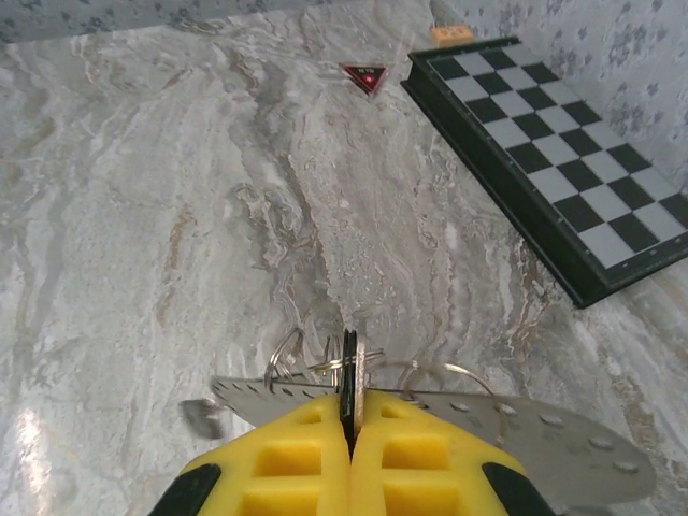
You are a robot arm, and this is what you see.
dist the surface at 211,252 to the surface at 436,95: 32.1 centimeters.
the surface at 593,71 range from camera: 53.6 centimeters.
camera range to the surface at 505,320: 38.5 centimeters.
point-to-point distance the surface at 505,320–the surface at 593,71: 37.6 centimeters.
